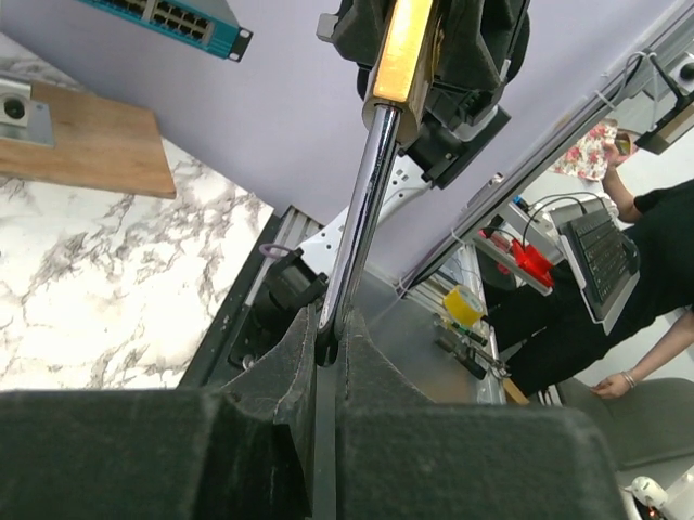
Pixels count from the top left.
So is point x=213, y=121 further from the camera than 1000 mm, would you say? Answer yes or no.
No
What's the range from the camera to point x=422, y=90? Measure in mm.
I'd estimate 111 mm.
Is point x=604, y=109 less than 500 mm out from the lens? Answer yes or no.
No
